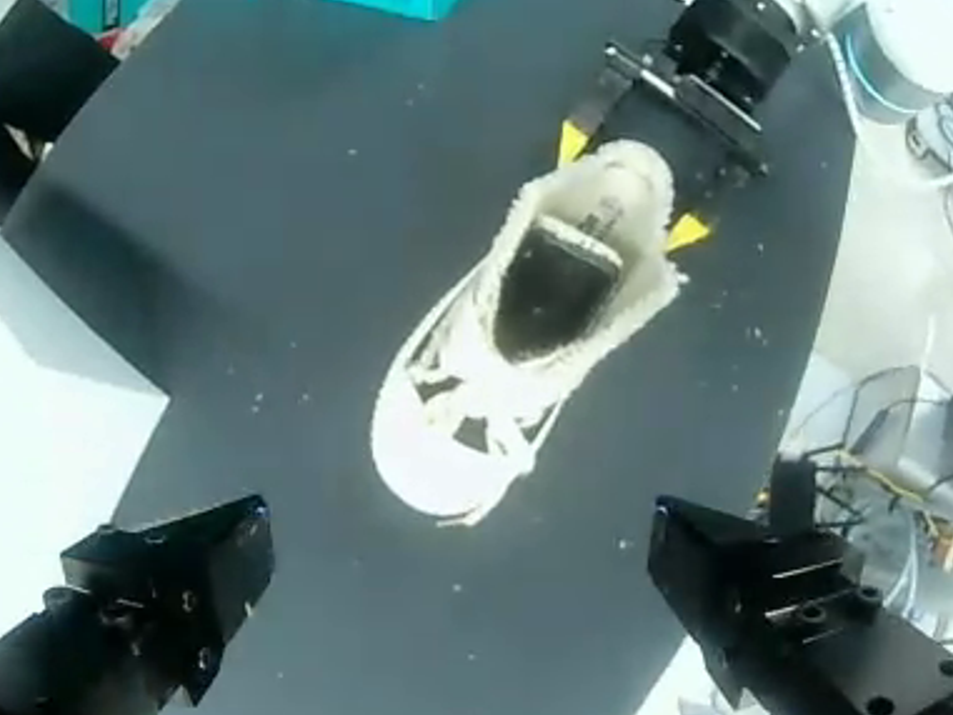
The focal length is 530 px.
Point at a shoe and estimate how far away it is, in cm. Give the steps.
Pixel: (574, 276)
Edge pixels: (467, 275), (587, 374)
Apparent span = sqrt((587 - 467)^2 + (374 - 275)^2) = 156 px
Real span: about 7.6 cm
Depth = focal length * real span / apparent span = 530 * 7.6 / 156 = 25.8 cm
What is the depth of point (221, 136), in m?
0.38
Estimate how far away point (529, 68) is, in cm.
39.1
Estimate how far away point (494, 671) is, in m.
0.28
